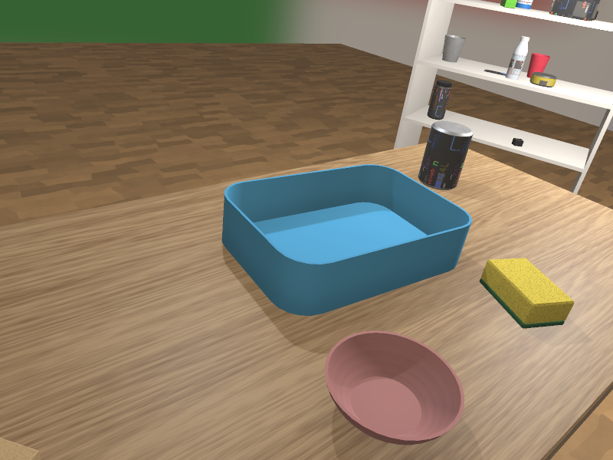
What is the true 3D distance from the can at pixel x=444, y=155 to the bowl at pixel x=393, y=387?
Roughly 517 millimetres.
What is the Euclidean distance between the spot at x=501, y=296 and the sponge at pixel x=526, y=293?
Roughly 37 millimetres.
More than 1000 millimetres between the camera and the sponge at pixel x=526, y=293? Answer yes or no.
No.
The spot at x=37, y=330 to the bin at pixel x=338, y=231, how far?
Roughly 398 millimetres.
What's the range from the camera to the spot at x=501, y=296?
Roughly 598 millimetres.
